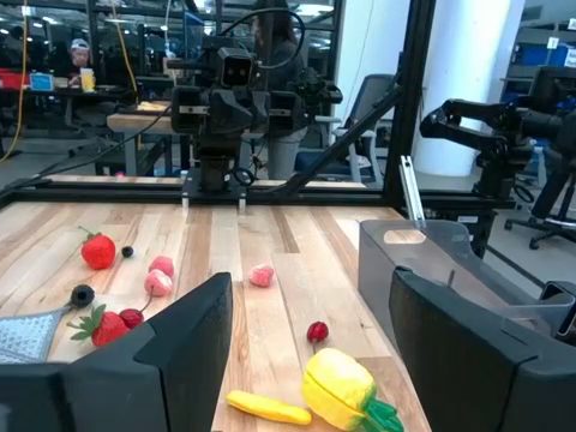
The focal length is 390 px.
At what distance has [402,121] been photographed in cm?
76.7

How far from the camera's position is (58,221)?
61.1 cm

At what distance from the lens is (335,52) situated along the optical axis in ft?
15.169

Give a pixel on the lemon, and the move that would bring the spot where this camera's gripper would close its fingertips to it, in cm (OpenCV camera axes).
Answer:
(340, 385), offset (3.1, 10.1, 16.7)

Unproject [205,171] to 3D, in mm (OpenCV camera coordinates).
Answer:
(-157, -85, 735)

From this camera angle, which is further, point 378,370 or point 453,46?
point 453,46

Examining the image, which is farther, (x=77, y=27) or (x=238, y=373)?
(x=77, y=27)

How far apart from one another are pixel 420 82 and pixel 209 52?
0.399m

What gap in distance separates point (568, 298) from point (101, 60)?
4297 millimetres

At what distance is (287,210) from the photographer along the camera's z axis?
2.471 feet

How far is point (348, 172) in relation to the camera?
263.4 centimetres

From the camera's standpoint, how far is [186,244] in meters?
0.573

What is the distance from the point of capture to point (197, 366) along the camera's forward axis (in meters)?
0.073

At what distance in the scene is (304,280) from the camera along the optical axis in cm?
50.0

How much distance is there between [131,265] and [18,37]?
435.9cm

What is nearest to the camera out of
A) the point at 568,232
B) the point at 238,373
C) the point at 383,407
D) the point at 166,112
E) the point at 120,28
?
the point at 383,407

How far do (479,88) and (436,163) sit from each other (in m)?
0.968

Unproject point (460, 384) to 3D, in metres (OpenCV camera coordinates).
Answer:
(0.032, 0.032, 0.073)
